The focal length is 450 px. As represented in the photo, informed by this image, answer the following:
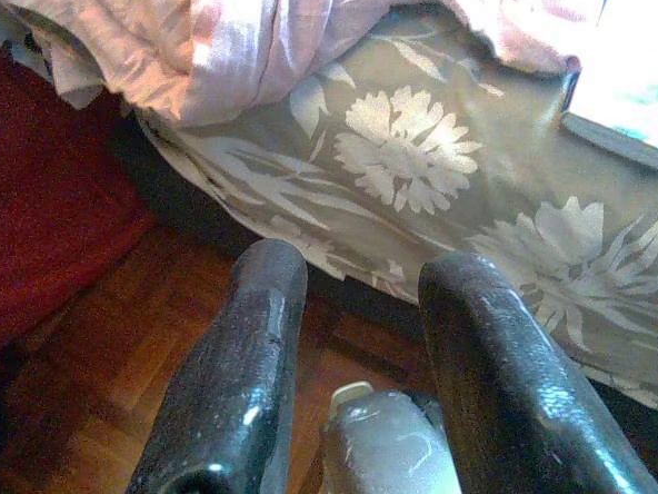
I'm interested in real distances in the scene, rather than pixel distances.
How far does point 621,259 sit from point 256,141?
0.262 metres

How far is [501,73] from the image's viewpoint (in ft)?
0.890

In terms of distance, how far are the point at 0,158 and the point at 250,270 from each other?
1.581 feet

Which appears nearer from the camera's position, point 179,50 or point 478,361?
point 478,361

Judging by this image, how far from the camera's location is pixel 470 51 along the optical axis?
275 millimetres

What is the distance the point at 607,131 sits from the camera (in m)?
0.247

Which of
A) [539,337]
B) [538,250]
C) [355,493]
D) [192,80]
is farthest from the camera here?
[538,250]

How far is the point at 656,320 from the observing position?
0.310m

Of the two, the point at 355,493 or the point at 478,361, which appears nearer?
the point at 478,361

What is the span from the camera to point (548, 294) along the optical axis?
0.337 m

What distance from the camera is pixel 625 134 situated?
244 mm

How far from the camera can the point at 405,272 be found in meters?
0.400

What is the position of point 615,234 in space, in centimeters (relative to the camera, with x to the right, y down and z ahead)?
(17.3, -0.8, 27.1)

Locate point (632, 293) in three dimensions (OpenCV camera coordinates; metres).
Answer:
(0.203, 0.031, 0.299)

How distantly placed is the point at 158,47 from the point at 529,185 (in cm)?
24.4

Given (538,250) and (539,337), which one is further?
(538,250)

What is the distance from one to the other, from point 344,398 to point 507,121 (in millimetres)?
201

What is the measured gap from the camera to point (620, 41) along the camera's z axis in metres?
0.271

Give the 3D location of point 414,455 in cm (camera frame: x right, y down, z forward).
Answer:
(3.7, 9.1, 19.8)

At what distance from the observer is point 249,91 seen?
0.872 ft

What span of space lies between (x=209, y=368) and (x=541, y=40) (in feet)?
0.906

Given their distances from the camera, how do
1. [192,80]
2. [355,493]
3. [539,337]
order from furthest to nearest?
[192,80] > [355,493] > [539,337]
